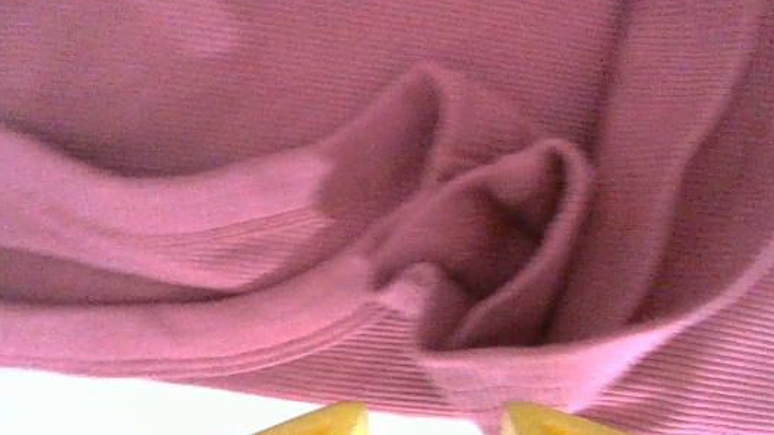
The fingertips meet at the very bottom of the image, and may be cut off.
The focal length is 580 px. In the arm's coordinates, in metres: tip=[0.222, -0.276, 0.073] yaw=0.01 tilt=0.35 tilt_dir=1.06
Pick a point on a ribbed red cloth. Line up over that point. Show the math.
Ribbed red cloth: pixel (460, 139)
Going straight down, the gripper lands at: (396, 324)
Error right in the image ≈ 0.016 m
Error up in the image ≈ 0.046 m
Image right, in the arm's axes = (cos(yaw), sin(yaw)) = (cos(0.01), sin(0.01)) = (1.000, 0.010)
Image up, in the arm's axes = (-sin(yaw), cos(yaw)) = (-0.010, 1.000)
Move = error right * image right + error up * image up = 0.016 * (1.000, 0.010) + 0.046 * (-0.010, 1.000) = (0.016, 0.046) m
New position = tip + move = (0.222, -0.276) + (0.016, 0.046) = (0.238, -0.230) m
Length of the move = sqrt(0.016^2 + 0.046^2) = 0.049 m
Lined up already (within 0.02 m)? 0.049 >= 0.02, so no
